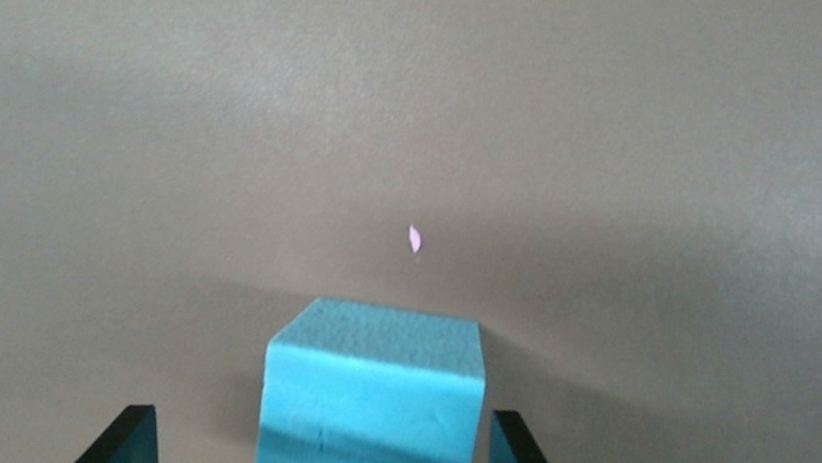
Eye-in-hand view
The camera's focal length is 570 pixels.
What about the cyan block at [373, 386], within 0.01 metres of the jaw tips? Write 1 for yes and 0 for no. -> 0
